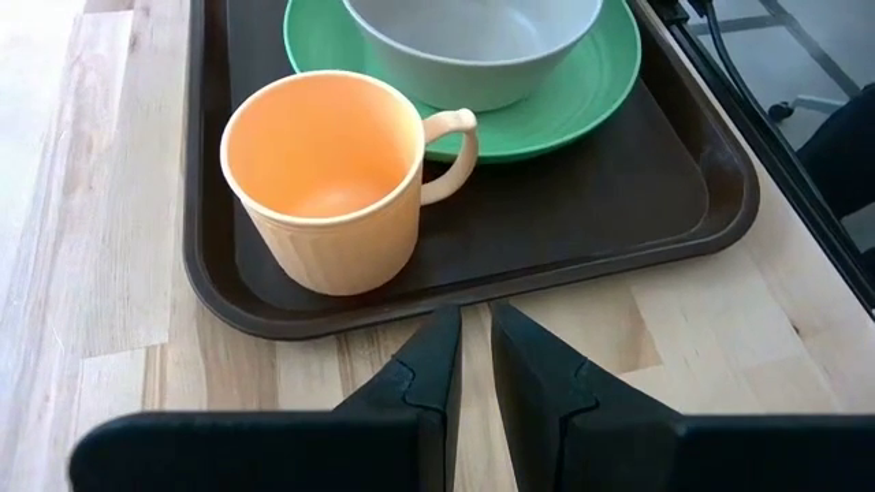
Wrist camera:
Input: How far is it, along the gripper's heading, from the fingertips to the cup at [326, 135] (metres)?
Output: 0.14
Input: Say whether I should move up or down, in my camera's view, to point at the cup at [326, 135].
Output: up
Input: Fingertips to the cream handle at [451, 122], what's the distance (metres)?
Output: 0.13
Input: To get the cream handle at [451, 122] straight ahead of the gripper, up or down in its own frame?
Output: up
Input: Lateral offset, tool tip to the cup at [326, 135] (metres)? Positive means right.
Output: -0.07
